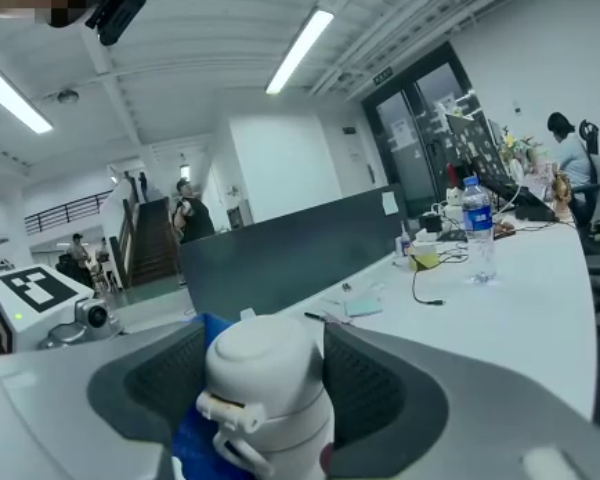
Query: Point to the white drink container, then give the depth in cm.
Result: x=270, y=417, 8 cm
